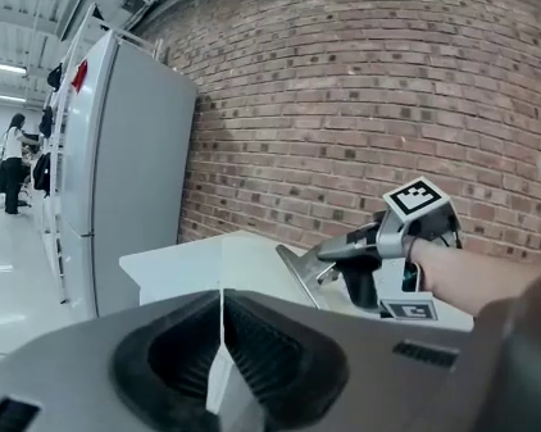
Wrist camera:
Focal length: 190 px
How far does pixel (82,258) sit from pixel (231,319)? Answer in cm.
Around 84.4cm, point to point.

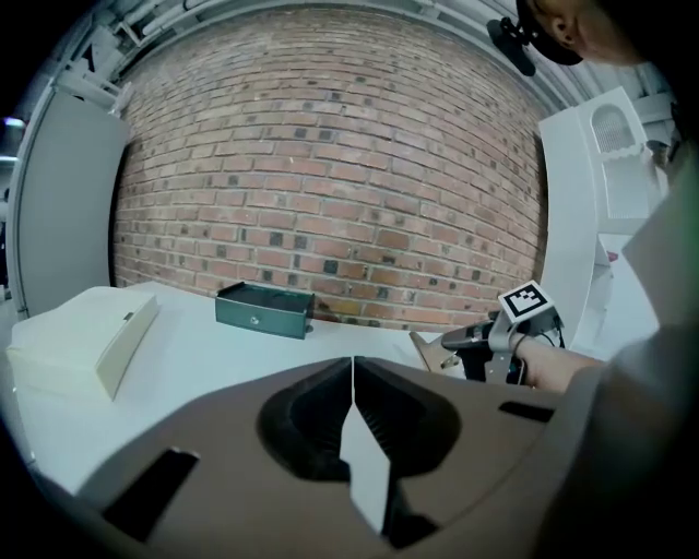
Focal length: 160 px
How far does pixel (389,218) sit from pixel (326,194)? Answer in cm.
Around 20.8cm, point to point.

